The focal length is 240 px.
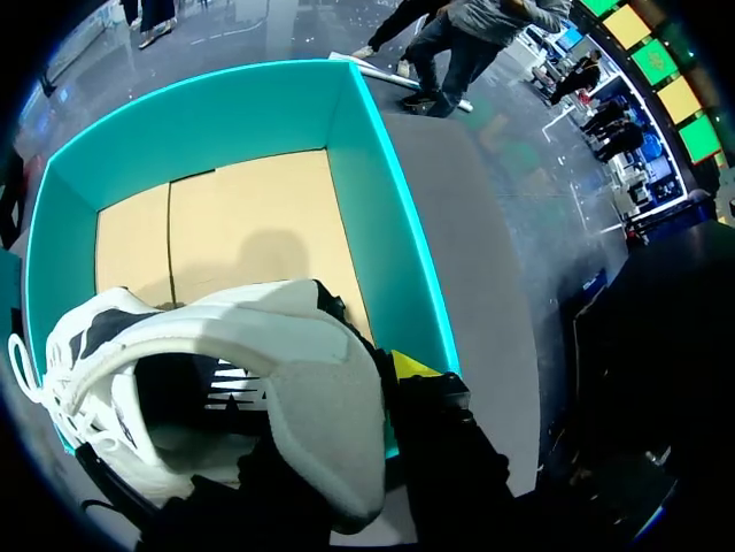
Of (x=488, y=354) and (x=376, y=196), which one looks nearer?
(x=376, y=196)

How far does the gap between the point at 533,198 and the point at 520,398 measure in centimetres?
191.8

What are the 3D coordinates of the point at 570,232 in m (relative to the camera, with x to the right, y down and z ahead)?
(1.945, -0.315, 1.805)

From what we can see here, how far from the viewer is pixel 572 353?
149.4 centimetres

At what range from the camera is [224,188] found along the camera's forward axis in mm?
238

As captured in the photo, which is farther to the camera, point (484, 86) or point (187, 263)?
point (484, 86)

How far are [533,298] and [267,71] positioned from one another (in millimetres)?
1801

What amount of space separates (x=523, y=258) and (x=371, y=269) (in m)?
1.619

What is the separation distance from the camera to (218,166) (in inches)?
9.25

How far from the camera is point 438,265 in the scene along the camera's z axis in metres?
0.311

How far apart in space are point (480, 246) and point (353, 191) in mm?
222

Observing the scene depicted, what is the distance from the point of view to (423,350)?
15.7 centimetres

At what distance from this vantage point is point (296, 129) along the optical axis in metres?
0.233

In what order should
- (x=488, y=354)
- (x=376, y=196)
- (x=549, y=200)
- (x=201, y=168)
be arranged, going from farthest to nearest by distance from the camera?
(x=549, y=200), (x=488, y=354), (x=201, y=168), (x=376, y=196)

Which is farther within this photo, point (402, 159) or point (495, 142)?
point (495, 142)

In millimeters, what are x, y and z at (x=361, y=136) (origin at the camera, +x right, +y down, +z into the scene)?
(-9, -104, 177)

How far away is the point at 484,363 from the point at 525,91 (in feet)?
13.385

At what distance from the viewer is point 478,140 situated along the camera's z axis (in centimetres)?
160.0

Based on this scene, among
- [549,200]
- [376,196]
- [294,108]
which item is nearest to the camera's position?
[376,196]

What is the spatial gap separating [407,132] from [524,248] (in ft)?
5.002

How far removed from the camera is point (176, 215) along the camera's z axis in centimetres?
21.3

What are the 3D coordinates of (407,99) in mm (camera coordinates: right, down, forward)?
(240, -1155, 1409)

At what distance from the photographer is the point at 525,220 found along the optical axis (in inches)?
61.41
